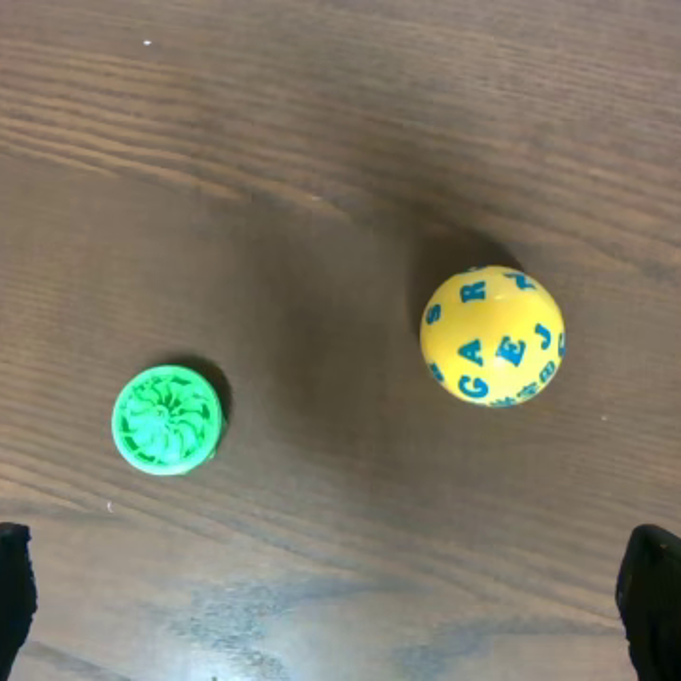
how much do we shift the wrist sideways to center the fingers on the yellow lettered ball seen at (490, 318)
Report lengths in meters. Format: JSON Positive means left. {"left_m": -0.074}
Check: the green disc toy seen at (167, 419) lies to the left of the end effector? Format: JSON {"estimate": true}
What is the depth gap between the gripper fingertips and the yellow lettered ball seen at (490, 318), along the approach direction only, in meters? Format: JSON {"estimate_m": 0.168}
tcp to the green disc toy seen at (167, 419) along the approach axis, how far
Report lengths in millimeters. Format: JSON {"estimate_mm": 173}
